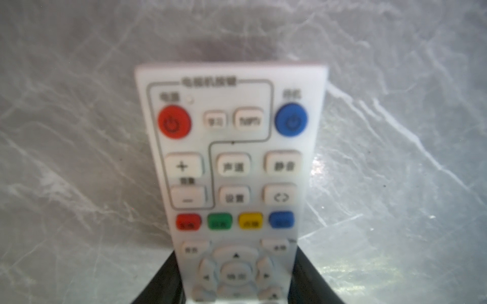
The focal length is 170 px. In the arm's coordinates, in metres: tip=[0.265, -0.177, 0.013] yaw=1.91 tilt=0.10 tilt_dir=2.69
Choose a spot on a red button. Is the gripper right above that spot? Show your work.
Red button: at (188, 222)
Going straight down, the gripper lands at: (235, 247)
Error right in the image ≈ -0.017 m
Error up in the image ≈ 0.040 m
Image right, in the arm's axes = (cos(yaw), sin(yaw)) = (cos(1.91), sin(1.91)) = (-0.333, 0.943)
Image up, in the arm's axes = (-sin(yaw), cos(yaw)) = (-0.943, -0.333)
Move = error right × image right + error up × image up = -0.017 × (-0.333, 0.943) + 0.040 × (-0.943, -0.333) = (-0.032, -0.029) m
Goal = tip + move = (0.265, -0.177) + (-0.032, -0.029) = (0.233, -0.206) m
Distance to move = √((-0.032)² + (-0.029)²) = 0.043 m
Lined up (within 0.02 m)? 0.043 ≥ 0.02, so no
